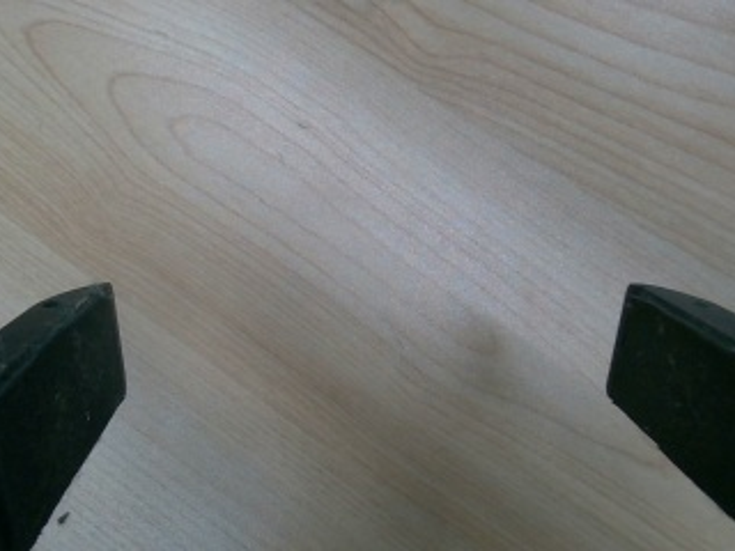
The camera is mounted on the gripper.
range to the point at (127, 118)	5.2 in
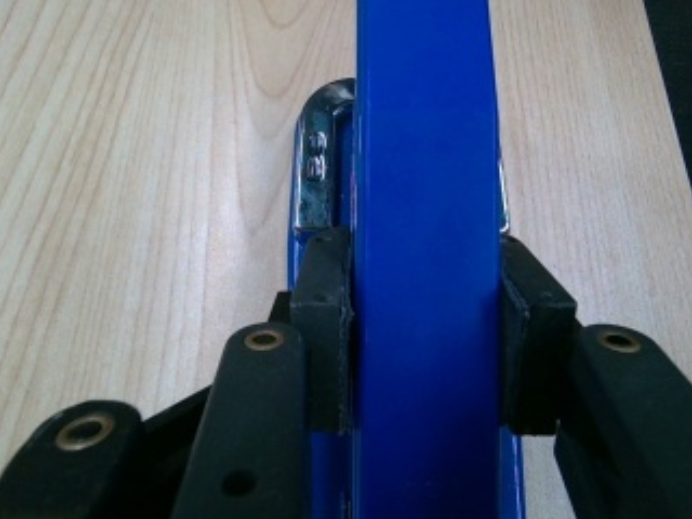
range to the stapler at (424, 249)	3.0 in
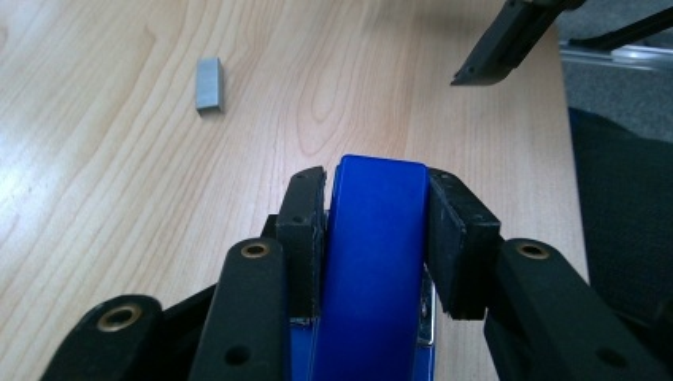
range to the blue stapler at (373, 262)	3.4 in
